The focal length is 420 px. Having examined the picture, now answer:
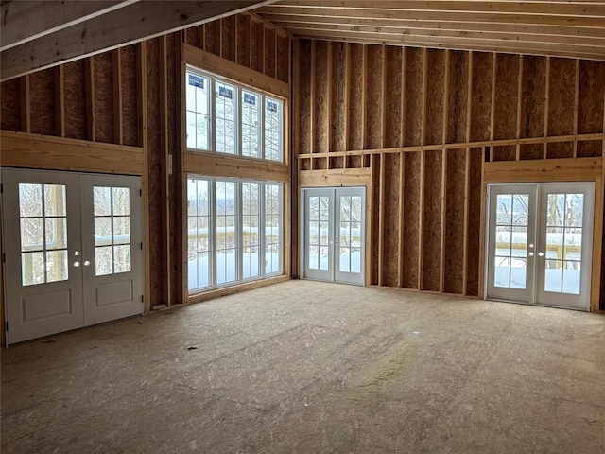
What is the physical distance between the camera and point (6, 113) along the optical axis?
194 inches

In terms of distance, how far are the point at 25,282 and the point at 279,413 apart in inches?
143

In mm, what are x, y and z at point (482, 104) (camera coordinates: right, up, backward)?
(3218, 2188, -7559)

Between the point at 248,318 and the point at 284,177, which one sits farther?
the point at 284,177

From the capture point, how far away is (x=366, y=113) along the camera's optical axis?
8.69 m

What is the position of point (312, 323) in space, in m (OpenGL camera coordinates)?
(0.14, -1.34, -5.92)

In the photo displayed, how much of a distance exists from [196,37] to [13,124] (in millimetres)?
3336

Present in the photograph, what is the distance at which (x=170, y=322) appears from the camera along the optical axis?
597 cm

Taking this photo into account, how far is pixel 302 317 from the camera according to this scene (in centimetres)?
621

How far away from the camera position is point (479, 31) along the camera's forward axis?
618 cm

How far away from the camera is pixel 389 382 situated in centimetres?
393

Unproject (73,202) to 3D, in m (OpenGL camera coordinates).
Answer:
(-2.94, 0.31, -5.43)

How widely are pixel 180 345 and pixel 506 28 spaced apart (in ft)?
19.9

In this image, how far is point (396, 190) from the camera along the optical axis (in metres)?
8.44

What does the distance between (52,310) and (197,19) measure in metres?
4.36

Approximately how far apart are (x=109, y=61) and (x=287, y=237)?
4925mm

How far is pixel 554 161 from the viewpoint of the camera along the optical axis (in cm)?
689

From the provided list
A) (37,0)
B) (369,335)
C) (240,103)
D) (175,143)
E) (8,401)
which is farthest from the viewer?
(240,103)

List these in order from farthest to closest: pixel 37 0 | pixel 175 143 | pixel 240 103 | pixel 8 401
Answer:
pixel 240 103
pixel 175 143
pixel 8 401
pixel 37 0

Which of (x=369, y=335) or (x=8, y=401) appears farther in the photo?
(x=369, y=335)

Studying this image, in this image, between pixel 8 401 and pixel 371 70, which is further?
pixel 371 70

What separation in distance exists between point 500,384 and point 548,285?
3.89 m

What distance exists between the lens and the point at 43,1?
2682 millimetres
